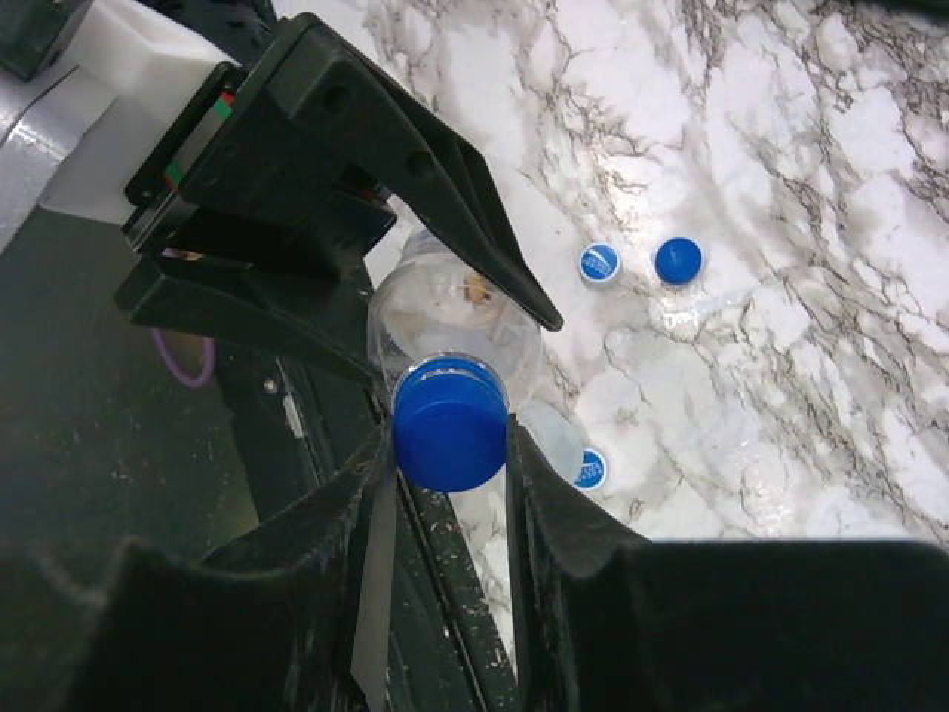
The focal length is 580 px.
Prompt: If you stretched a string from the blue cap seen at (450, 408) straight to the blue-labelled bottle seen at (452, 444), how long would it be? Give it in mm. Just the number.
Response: 10

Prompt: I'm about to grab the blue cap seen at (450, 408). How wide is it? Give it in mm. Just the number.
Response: 27

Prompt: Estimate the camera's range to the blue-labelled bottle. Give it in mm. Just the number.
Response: 143

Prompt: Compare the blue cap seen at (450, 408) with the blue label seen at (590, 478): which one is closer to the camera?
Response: blue cap

